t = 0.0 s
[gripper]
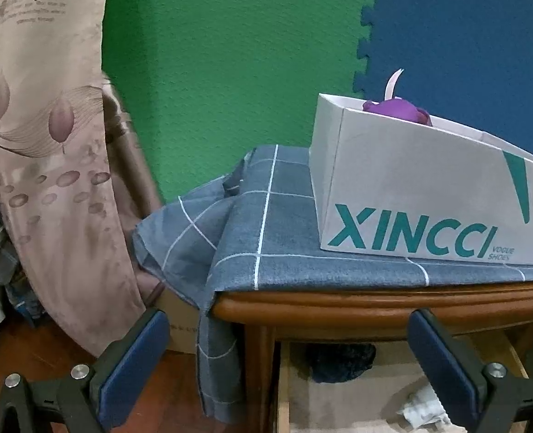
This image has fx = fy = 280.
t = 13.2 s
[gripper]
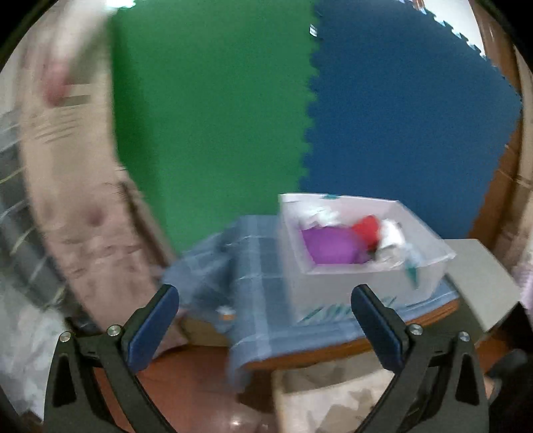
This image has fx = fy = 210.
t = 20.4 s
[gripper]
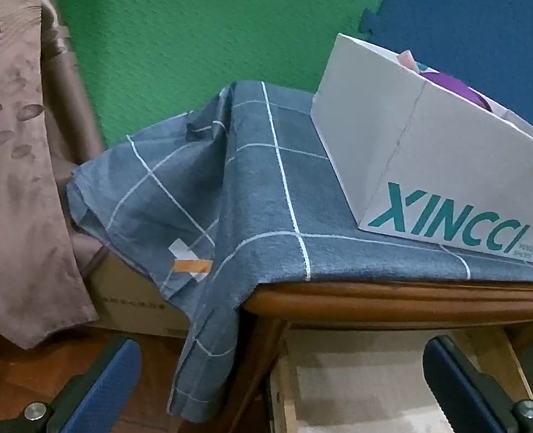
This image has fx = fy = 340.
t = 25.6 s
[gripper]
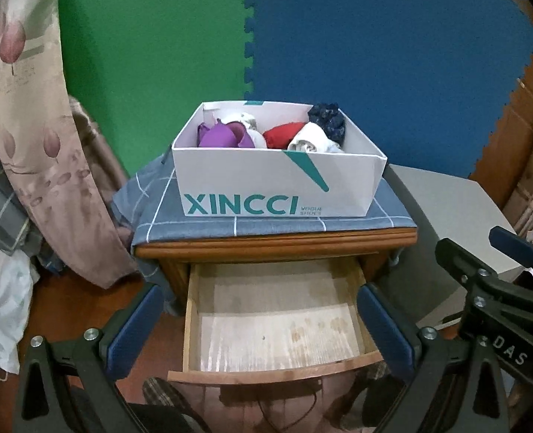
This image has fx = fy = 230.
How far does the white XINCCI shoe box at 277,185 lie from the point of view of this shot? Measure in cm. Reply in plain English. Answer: From the viewpoint of this photo, the white XINCCI shoe box at 277,185 is 30.6 centimeters away.
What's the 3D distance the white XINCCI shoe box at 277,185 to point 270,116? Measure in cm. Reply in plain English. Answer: The distance separating the white XINCCI shoe box at 277,185 and point 270,116 is roughly 22.6 centimeters.
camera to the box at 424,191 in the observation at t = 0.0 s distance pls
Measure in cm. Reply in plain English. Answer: The picture puts the box at 424,191 in the observation at t = 0.0 s at a depth of 19.5 centimeters.
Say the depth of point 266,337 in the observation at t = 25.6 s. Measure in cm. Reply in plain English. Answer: The scene depth at point 266,337 in the observation at t = 25.6 s is 42.1 centimeters.
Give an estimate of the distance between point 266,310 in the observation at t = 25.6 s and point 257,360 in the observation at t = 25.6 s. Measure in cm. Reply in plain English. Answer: In the real scene, point 266,310 in the observation at t = 25.6 s and point 257,360 in the observation at t = 25.6 s are separated by 11.3 centimeters, point to point.
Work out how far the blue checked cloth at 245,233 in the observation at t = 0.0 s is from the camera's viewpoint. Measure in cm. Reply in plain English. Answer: The camera sees the blue checked cloth at 245,233 in the observation at t = 0.0 s at a depth of 24.5 centimeters.
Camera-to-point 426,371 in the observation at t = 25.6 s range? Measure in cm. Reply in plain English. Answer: From the lens, point 426,371 in the observation at t = 25.6 s is about 4.8 centimeters away.
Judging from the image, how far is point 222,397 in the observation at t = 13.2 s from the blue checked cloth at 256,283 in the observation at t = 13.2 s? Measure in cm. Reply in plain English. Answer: In the real scene, point 222,397 in the observation at t = 13.2 s and the blue checked cloth at 256,283 in the observation at t = 13.2 s are separated by 51.4 centimeters, point to point.
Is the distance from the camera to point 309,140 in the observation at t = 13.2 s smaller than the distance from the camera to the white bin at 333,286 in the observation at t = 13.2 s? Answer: nope
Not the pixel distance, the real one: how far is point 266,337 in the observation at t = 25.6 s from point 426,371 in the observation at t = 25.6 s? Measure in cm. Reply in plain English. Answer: As the crow flies, point 266,337 in the observation at t = 25.6 s to point 426,371 in the observation at t = 25.6 s is 42.4 centimeters.
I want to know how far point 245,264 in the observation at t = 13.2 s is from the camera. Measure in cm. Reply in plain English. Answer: Point 245,264 in the observation at t = 13.2 s sits 39.6 centimeters from the camera.
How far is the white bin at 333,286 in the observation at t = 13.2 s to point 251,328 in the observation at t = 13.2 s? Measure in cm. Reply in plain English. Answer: Taking depth into account, the white bin at 333,286 in the observation at t = 13.2 s and point 251,328 in the observation at t = 13.2 s are 13.0 centimeters apart.
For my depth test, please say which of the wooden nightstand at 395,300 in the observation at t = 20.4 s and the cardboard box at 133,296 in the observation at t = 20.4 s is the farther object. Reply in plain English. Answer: Looking at the wooden nightstand at 395,300 in the observation at t = 20.4 s and the cardboard box at 133,296 in the observation at t = 20.4 s, the one further back is the cardboard box.
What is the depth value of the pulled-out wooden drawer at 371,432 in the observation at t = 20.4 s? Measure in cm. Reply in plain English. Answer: Seen from the camera, the pulled-out wooden drawer at 371,432 in the observation at t = 20.4 s lies at a depth of 32.1 centimeters.
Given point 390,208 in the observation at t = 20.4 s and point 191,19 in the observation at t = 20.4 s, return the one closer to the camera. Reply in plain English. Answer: Of point 390,208 in the observation at t = 20.4 s and point 191,19 in the observation at t = 20.4 s, the lower depth value goes to point 390,208 in the observation at t = 20.4 s.
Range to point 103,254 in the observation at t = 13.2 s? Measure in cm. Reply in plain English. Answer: Seen from the camera, point 103,254 in the observation at t = 13.2 s lies at a depth of 43.0 centimeters.
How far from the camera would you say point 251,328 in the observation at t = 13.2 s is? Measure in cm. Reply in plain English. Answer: The distance from the camera to point 251,328 in the observation at t = 13.2 s is 26.8 centimeters.
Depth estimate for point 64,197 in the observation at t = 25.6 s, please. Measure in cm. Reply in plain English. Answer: The scene depth at point 64,197 in the observation at t = 25.6 s is 48.8 centimeters.
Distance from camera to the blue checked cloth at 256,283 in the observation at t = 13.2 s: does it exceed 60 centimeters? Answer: nope
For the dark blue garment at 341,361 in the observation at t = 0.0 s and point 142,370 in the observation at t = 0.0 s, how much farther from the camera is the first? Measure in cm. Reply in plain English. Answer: Along the viewing axis, the dark blue garment at 341,361 in the observation at t = 0.0 s lies beyond point 142,370 in the observation at t = 0.0 s by 24.5 centimeters.
